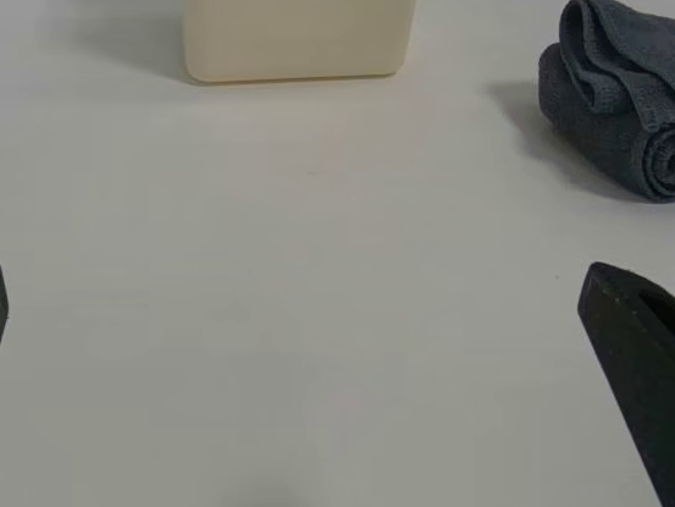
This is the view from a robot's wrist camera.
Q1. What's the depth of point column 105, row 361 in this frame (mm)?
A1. As far as I can tell, point column 105, row 361 is 238 mm from the camera.

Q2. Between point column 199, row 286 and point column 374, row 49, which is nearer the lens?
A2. Between point column 199, row 286 and point column 374, row 49, the nearer to the camera turns out to be point column 199, row 286.

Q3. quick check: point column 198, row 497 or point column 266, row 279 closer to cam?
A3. In the comparison between point column 198, row 497 and point column 266, row 279, the closer to the camera is point column 198, row 497.

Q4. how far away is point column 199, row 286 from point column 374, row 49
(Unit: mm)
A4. distance from point column 374, row 49 to point column 199, row 286 is roughly 173 mm

